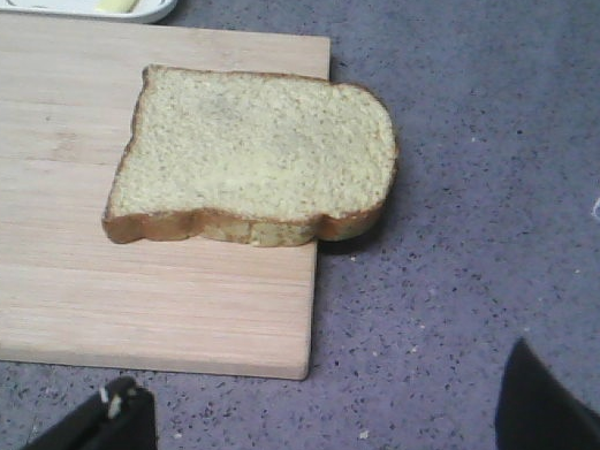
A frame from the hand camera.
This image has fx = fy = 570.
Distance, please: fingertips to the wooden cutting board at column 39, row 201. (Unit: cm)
23.3 cm
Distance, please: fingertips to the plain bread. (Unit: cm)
19.8 cm
